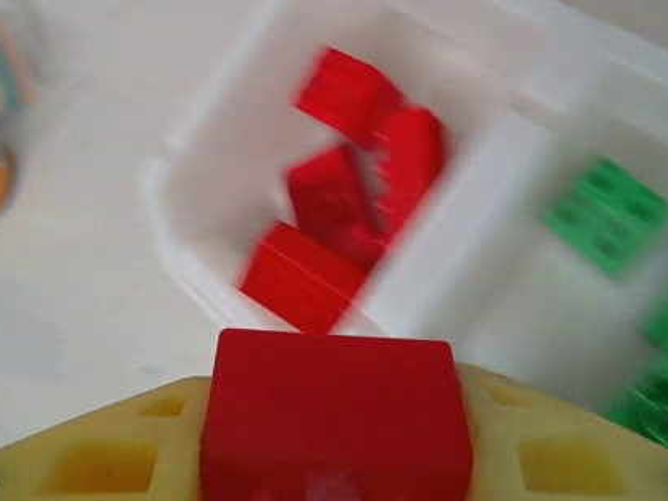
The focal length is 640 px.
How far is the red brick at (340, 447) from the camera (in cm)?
7.1
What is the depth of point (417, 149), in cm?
26.6
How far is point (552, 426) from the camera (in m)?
0.073
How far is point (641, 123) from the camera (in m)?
0.230
